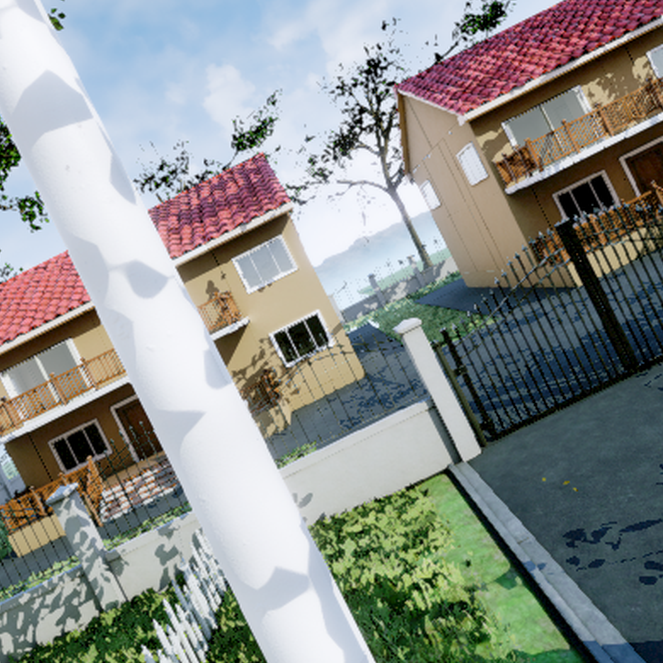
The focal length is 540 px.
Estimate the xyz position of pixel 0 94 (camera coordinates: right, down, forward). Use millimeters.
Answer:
(-841, -603, 1289)

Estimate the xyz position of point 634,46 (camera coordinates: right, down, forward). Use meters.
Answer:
(10.51, -9.99, 19.19)

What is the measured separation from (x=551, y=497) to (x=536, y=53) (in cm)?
1825

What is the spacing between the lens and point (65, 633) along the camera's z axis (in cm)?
962

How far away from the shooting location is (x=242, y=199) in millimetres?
20110

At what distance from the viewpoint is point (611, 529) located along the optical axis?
6.28 m

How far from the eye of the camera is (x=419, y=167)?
27277mm

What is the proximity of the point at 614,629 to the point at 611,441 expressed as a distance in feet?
11.3

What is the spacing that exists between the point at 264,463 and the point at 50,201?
876 mm

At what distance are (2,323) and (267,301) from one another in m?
10.1

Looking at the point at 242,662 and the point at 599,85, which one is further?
the point at 599,85

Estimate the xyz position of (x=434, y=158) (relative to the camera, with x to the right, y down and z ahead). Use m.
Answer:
(4.55, -7.85, 24.48)

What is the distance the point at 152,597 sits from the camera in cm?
933

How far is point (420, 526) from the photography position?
8.18m

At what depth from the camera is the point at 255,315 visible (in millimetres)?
19426

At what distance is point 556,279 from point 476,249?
6631 millimetres

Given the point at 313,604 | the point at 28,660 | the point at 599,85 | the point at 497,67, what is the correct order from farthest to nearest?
the point at 497,67 → the point at 599,85 → the point at 28,660 → the point at 313,604

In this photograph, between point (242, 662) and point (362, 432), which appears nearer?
point (242, 662)

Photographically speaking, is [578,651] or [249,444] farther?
[578,651]

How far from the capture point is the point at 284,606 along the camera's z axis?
1407mm

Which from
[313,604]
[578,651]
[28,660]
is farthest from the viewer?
[28,660]

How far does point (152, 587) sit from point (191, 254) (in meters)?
11.6

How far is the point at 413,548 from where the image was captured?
7652 mm
